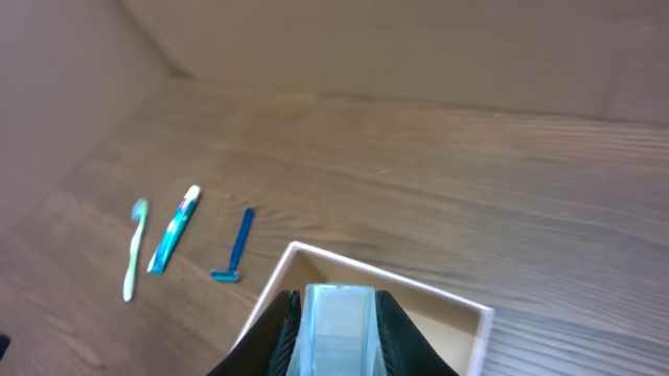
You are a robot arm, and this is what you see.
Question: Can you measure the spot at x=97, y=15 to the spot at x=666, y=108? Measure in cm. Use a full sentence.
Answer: The distance from the spot at x=97, y=15 to the spot at x=666, y=108 is 99.5 centimeters.

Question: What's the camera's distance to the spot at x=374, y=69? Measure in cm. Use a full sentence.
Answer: The spot at x=374, y=69 appears at a camera distance of 53.0 centimeters.

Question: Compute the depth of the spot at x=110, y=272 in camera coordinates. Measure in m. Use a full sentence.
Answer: Seen from the camera, the spot at x=110, y=272 lies at a depth of 0.546 meters.

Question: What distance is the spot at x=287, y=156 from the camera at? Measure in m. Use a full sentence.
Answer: The distance from the camera to the spot at x=287, y=156 is 0.571 meters.

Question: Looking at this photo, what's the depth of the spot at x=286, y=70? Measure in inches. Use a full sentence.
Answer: The camera is separated from the spot at x=286, y=70 by 25.1 inches.

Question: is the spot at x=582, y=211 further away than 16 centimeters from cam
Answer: Yep

